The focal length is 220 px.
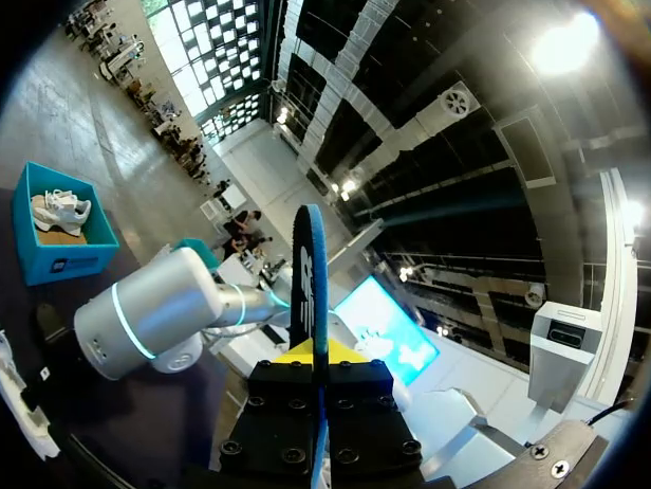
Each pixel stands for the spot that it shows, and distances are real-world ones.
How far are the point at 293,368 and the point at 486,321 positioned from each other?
7.932 m

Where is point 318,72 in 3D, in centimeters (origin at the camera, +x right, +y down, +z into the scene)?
(-18.8, -485.5, 494.7)

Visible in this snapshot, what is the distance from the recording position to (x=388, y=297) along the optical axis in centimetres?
188.7

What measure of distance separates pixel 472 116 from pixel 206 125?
29.175 feet

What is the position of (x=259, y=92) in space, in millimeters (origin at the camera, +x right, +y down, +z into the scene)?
(-2771, -6451, 7596)

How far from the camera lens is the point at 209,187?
7273mm

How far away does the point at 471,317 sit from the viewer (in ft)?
20.057

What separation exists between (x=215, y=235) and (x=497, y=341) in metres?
9.599

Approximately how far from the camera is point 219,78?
5864mm

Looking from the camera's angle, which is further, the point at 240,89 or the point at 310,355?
the point at 240,89

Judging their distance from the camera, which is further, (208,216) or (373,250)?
(373,250)

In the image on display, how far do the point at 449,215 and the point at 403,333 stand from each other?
424.9cm

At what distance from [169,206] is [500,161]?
709.2 cm

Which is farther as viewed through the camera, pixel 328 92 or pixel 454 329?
pixel 454 329

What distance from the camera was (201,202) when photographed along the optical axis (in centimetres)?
644.2

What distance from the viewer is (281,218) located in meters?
8.275

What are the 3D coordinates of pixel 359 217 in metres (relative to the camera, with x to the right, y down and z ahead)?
(1.346, -1.061, 8.689)

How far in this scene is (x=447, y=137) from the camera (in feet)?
13.110

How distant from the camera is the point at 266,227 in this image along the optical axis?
7.601m

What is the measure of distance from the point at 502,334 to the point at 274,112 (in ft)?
40.104

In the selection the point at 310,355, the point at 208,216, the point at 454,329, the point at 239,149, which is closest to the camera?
the point at 310,355

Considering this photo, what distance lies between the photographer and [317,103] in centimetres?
630.2

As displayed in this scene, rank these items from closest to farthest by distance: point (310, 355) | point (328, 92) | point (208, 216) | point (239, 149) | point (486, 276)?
1. point (310, 355)
2. point (486, 276)
3. point (328, 92)
4. point (208, 216)
5. point (239, 149)
